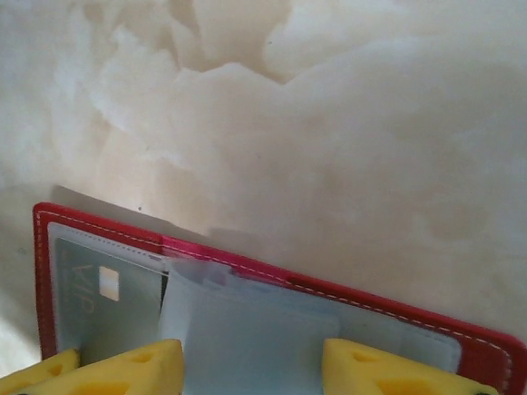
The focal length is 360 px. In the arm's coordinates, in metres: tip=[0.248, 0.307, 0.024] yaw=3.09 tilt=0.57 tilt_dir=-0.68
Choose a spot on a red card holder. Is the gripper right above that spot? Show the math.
Red card holder: at (495, 359)
Spot straight below the gripper: (263, 346)
Error right in the image ≈ 0.055 m
Error up in the image ≈ 0.005 m (measured in the arm's xy plane; from this camera angle, the point appears below the landing spot)
Image right, in the arm's axes = (cos(yaw), sin(yaw)) = (cos(3.09), sin(3.09)) = (-0.999, 0.052)
Image up, in the arm's axes = (-sin(yaw), cos(yaw)) = (-0.052, -0.999)
Move = error right · image right + error up · image up = 0.055 · (-0.999, 0.052) + 0.005 · (-0.052, -0.999) = (-0.055, -0.002) m
New position = tip + move = (0.248, 0.307) + (-0.055, -0.002) = (0.193, 0.305) m
Distance to move = √((-0.055)² + (-0.002)²) = 0.055 m
Lined up (within 0.02 m)? 0.055 ≥ 0.02, so no
